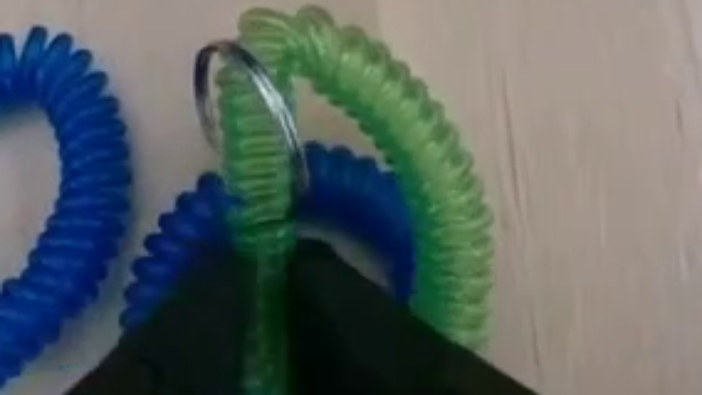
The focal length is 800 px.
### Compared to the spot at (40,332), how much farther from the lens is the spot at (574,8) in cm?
2.9 centimeters

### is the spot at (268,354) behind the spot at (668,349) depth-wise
no

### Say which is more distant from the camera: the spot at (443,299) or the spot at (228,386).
the spot at (443,299)

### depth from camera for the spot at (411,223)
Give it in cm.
11.3 centimeters

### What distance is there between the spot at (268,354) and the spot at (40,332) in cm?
3.0 centimeters

